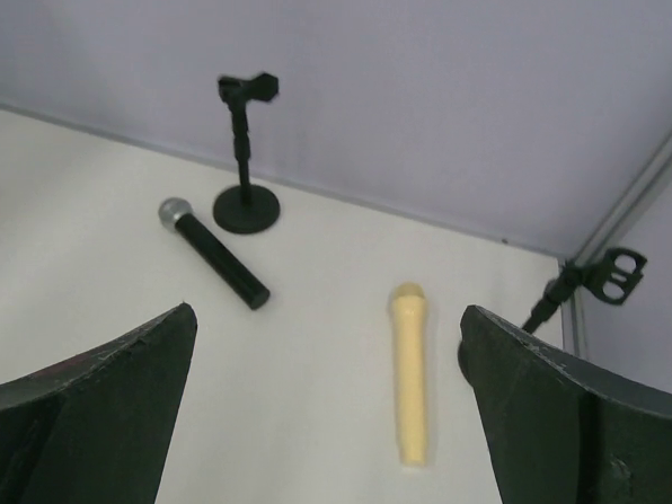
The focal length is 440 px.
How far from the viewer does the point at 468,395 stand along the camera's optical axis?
551 millimetres

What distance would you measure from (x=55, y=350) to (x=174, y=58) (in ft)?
1.537

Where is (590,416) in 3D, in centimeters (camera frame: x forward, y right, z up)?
(7.5, 4.4, -2.8)

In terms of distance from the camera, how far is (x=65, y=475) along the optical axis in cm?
7.7

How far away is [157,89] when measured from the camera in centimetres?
75.7

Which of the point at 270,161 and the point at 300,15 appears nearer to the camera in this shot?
the point at 300,15

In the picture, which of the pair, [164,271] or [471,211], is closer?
[164,271]

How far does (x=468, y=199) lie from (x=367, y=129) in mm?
205

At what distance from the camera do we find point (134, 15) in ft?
2.206

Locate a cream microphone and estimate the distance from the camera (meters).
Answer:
(409, 370), 0.533 meters

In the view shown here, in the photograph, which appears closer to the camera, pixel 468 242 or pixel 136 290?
pixel 136 290

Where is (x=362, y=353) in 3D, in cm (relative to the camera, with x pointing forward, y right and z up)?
(57.6, 3.5, -13.2)

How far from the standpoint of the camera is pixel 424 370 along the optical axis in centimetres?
53.9

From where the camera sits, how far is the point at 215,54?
682 millimetres

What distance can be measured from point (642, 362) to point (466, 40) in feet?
1.485

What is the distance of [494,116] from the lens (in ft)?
2.051

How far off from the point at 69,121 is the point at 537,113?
2.751 feet

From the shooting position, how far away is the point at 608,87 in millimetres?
554
